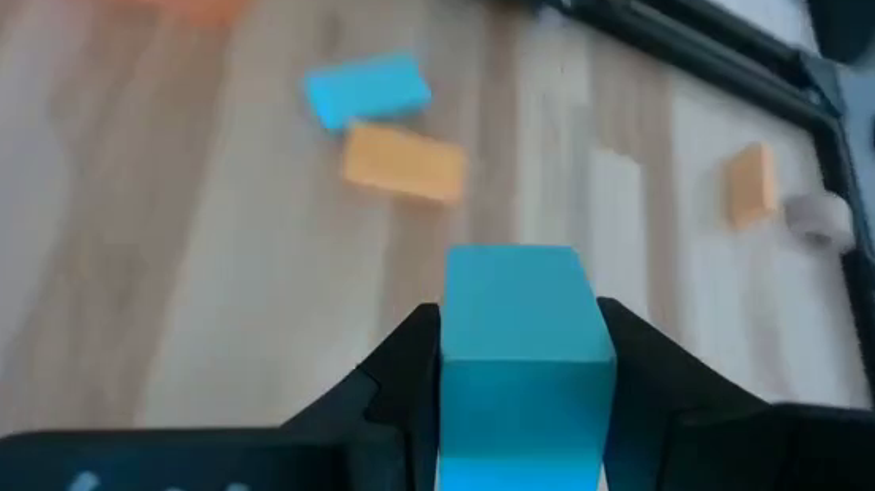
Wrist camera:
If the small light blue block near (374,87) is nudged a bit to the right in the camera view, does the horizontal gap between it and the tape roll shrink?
Yes
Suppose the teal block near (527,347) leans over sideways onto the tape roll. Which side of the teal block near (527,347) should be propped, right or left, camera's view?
Right
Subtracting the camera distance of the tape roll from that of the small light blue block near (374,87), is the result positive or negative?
Negative
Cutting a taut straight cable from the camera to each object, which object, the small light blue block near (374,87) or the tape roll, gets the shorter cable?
The small light blue block
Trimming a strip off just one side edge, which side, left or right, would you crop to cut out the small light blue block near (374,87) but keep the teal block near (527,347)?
Left
